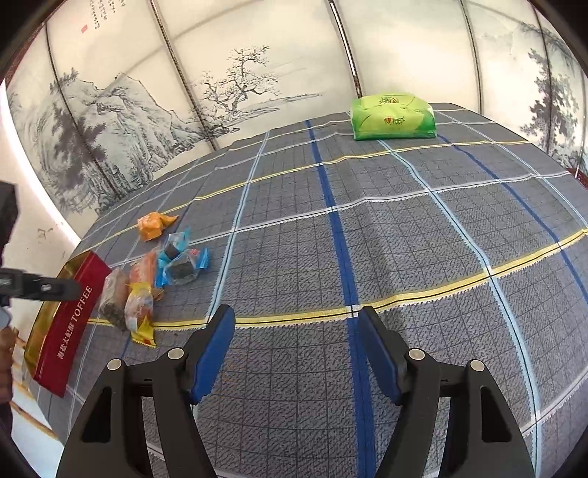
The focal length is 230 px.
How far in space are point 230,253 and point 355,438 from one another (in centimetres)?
18.2

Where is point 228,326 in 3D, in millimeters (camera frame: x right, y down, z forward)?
(-31, 36, 97)

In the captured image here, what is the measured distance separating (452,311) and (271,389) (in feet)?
0.387

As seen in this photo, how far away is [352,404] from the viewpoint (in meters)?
0.094

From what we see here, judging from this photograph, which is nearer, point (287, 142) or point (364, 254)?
point (364, 254)

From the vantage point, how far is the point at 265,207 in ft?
0.826

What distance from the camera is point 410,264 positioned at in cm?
14.3

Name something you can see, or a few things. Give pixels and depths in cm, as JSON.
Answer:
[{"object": "plaid tablecloth", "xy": [404, 239], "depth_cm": 16.0}, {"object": "green pack", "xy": [393, 118], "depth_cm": 27.2}, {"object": "painted landscape panels", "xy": [228, 92], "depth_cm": 54.5}]

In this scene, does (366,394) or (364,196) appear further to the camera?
(364,196)

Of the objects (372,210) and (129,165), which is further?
(129,165)

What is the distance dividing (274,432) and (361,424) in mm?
46

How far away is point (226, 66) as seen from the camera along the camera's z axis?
482 millimetres

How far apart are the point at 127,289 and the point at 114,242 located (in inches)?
10.67

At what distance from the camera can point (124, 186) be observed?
0.709m

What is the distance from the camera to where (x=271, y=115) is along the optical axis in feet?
1.973

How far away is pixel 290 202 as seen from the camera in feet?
0.797

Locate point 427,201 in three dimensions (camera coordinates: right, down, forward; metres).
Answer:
(0.123, -0.045, 0.182)

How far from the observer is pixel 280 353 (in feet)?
0.417
